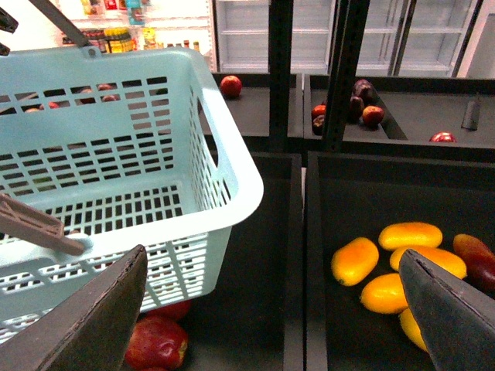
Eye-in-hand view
Q1. Given a maximum fingertip travel of 100 cm, is the basket @ (121,166) within reach of the gripper?
(1) No
(2) Yes
A1. 2

Q2. Is it true that advancing the gripper 10 cm would make its fingertips overshoot the black fruit bin @ (244,326)?
(1) Yes
(2) No
A2. 2

Q3. In this photo, is the black fruit bin @ (244,326) on the left or the right side of the gripper?
(1) left
(2) right
A3. 1

